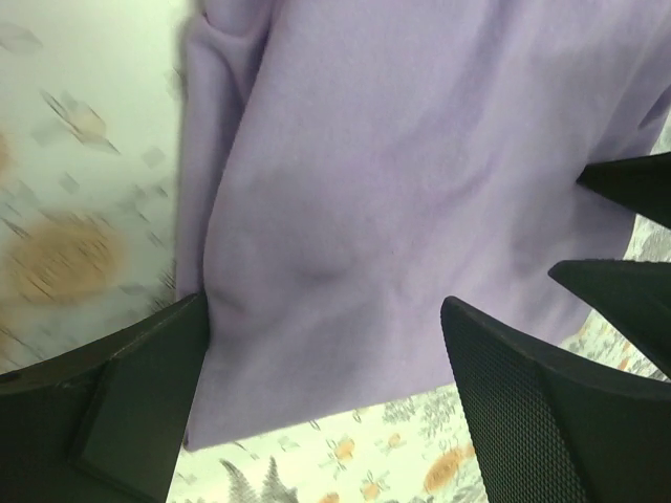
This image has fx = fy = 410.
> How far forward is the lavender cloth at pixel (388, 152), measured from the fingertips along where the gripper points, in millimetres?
53 millimetres
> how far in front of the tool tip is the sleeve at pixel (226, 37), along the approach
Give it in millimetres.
46 millimetres
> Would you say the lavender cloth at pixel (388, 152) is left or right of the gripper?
right
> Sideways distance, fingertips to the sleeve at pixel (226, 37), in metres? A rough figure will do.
0.03 metres to the left
